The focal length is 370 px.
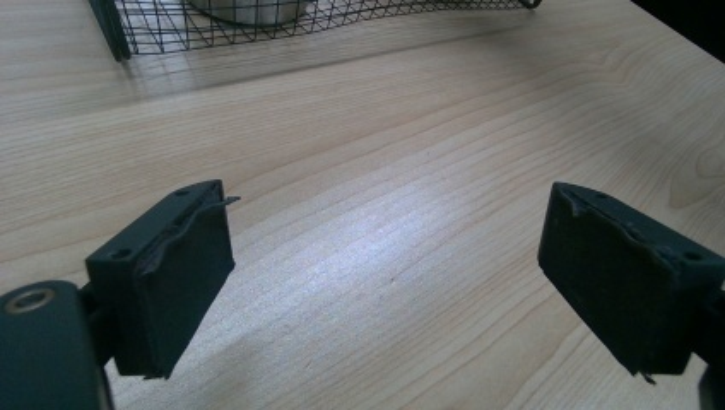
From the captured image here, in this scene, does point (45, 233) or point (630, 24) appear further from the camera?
point (630, 24)

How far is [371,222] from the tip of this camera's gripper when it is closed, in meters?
0.070

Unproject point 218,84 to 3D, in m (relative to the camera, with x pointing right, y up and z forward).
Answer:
(-0.081, 0.068, 0.207)

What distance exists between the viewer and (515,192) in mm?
217

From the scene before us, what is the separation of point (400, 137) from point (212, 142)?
0.339 feet

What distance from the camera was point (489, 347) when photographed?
160 mm

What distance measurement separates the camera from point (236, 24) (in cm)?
23.9

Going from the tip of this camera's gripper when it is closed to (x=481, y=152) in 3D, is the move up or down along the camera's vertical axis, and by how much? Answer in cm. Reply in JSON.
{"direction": "up", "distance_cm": 3.4}

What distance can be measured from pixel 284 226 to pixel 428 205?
7.5 cm

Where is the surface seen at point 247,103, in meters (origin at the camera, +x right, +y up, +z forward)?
(-0.064, 0.056, 0.204)

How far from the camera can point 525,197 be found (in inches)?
8.51

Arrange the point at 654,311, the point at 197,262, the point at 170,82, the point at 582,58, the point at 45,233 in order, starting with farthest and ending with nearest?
the point at 582,58 → the point at 170,82 → the point at 45,233 → the point at 197,262 → the point at 654,311

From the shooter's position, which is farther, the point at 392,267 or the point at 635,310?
the point at 392,267

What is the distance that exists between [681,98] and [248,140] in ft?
1.273

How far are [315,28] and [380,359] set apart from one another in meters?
0.221

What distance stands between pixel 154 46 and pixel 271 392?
19.7 centimetres

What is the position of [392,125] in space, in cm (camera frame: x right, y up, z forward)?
(1.8, 4.8, 22.3)

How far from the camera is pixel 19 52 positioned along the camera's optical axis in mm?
188

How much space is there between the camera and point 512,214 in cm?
20.6

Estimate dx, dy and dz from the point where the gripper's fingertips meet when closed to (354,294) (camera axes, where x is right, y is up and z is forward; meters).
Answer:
(-0.013, -0.036, 0.047)

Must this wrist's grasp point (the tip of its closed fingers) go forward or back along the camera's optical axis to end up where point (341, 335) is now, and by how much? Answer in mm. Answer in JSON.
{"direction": "forward", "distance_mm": 36}

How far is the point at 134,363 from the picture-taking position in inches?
2.78

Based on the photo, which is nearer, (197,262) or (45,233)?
(197,262)

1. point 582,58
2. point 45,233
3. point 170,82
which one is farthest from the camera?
point 582,58

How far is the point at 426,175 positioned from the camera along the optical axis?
0.207 metres

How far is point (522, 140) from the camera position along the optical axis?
0.803ft

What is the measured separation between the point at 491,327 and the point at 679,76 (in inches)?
14.73
